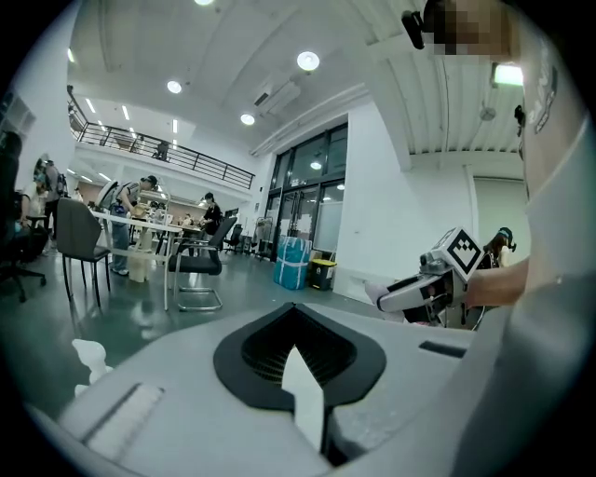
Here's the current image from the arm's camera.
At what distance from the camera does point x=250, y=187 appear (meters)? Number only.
6.396

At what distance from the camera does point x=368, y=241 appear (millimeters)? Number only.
2466

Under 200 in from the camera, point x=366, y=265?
yep

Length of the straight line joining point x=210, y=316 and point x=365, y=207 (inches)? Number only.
116.2

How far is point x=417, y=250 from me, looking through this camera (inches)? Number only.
72.8

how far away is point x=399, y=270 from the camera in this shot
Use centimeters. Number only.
201.1

